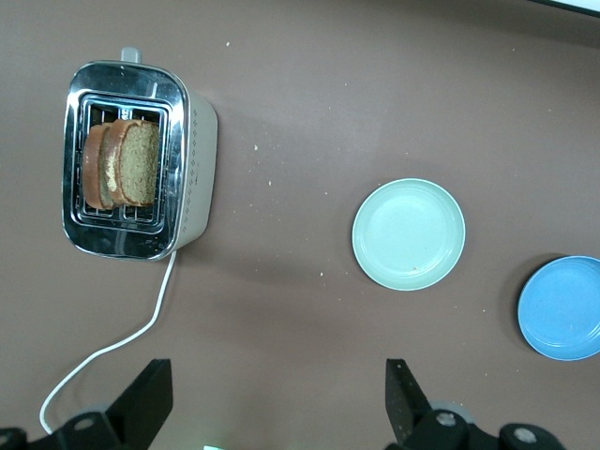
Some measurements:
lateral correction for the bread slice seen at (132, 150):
left
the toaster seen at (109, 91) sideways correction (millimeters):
left by 227
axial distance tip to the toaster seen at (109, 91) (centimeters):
29.4
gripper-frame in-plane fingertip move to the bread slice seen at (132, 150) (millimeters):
left by 193, up by 132
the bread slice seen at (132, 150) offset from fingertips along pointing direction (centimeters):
27.8
